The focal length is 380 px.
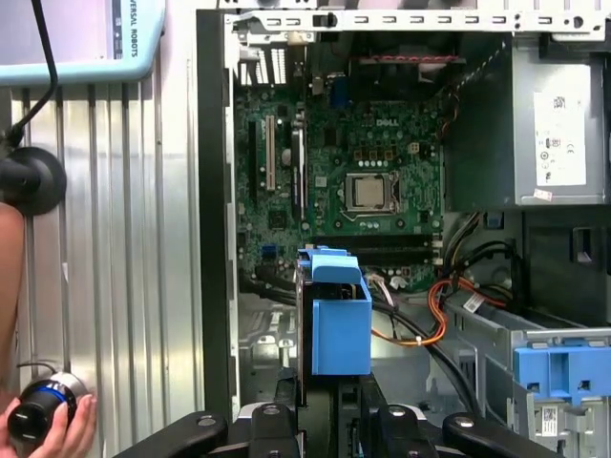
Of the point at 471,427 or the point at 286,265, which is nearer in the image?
the point at 471,427

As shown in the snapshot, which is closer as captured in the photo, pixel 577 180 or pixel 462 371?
pixel 577 180

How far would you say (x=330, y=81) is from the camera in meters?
0.421

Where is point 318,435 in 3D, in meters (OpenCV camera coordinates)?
(0.004, 0.072, 0.134)

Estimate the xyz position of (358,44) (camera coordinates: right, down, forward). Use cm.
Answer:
(4.4, -15.7, 31.2)

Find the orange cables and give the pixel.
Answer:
[433, 298]

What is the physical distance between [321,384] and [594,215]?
1.093 ft

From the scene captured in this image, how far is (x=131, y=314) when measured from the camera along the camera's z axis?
0.458m

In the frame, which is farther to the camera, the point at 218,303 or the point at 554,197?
the point at 554,197

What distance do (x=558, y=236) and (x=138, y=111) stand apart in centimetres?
49.8

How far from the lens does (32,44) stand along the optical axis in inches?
16.78

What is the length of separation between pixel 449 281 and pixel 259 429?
1.191 feet

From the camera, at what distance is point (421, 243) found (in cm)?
44.7

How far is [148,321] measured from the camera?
45.9cm

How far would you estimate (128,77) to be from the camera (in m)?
0.424

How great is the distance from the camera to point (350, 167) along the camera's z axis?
447 mm

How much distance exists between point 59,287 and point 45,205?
10.1cm

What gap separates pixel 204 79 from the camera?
0.288 meters
